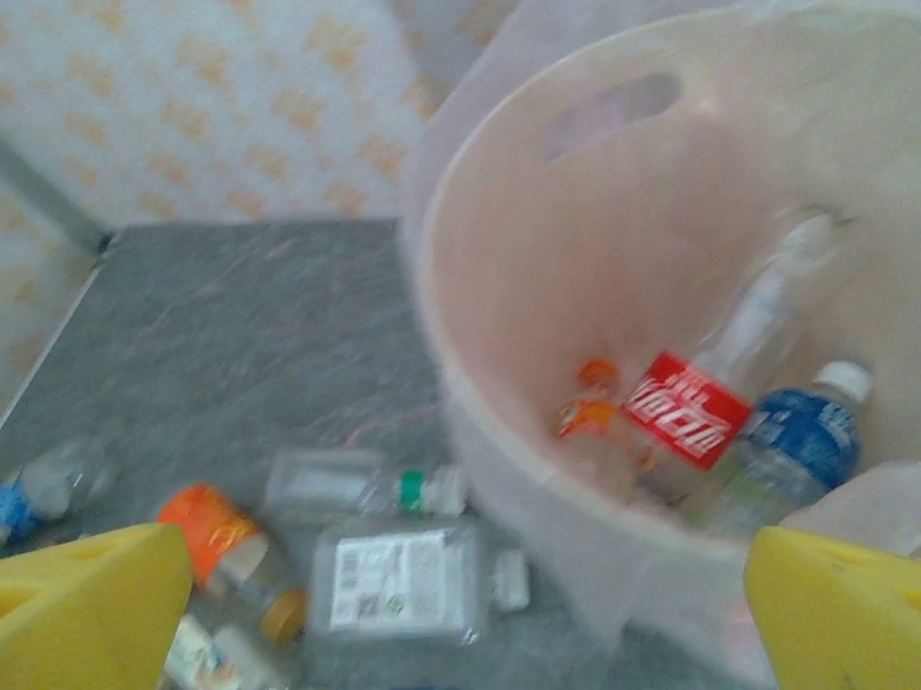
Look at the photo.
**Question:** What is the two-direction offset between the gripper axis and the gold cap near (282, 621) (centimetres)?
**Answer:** 14.0 to the left, 30.5 down

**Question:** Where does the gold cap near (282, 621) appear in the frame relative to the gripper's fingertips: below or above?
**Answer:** below

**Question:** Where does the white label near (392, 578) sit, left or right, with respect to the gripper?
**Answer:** left

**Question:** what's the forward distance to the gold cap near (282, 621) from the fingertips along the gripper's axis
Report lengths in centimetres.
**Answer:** 21.9

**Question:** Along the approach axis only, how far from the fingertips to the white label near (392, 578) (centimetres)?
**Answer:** 22.5

